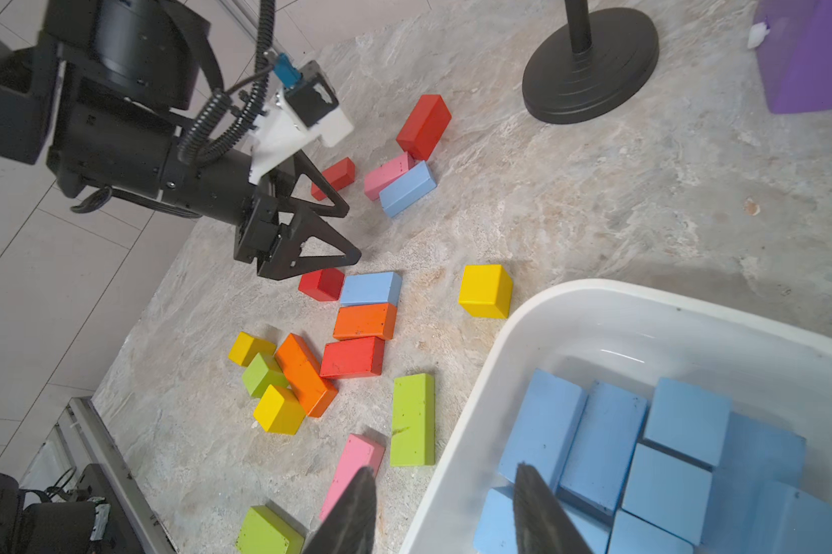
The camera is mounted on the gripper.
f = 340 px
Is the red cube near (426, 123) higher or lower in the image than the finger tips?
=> higher
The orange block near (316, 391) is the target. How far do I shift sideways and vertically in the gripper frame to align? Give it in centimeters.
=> left by 12.0, then down by 13.1
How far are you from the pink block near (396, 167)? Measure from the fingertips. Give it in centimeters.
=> 34.4
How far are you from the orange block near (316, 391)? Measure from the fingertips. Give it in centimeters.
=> 25.0
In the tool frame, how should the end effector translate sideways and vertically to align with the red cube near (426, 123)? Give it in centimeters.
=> left by 2.3, then up by 7.2
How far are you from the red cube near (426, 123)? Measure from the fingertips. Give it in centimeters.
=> 35.2
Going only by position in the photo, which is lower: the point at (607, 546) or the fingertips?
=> the point at (607, 546)
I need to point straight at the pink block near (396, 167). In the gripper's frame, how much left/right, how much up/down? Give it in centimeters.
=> left by 5.8, then up by 3.0
